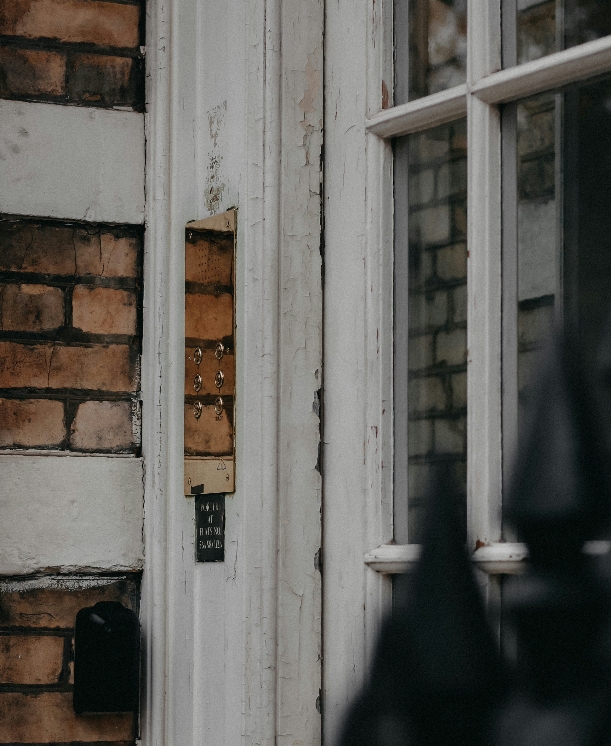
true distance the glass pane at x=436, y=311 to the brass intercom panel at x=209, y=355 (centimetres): 35
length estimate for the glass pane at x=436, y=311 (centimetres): 49
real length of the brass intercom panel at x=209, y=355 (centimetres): 36
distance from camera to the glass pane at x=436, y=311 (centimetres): 164
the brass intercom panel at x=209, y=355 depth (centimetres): 184
